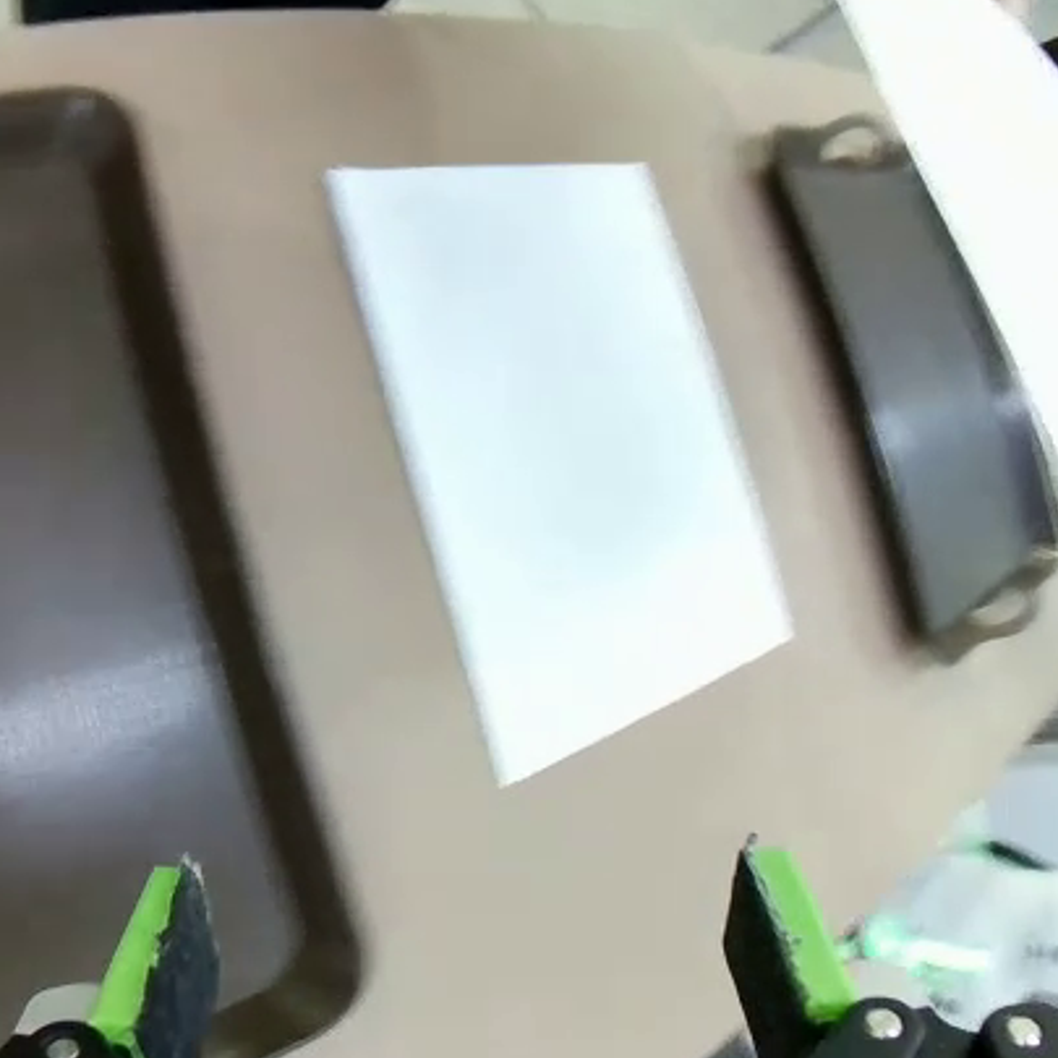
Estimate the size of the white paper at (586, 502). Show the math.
Real size ≈ 29.7 cm
Opposite edges: (489, 167), (648, 712)
Apparent size = √((648 − 489)² + (712 − 167)²) = 568 px
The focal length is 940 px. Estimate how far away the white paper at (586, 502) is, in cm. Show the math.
Distance = focal length × real size / apparent size = 940 × 29.7 / 568 = 49.2 cm
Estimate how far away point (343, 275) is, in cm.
40.5
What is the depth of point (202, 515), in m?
0.345
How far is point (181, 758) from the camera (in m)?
0.343
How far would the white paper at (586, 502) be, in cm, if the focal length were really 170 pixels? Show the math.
Distance = focal length × real size / apparent size = 170 × 29.7 / 568 = 8.9 cm
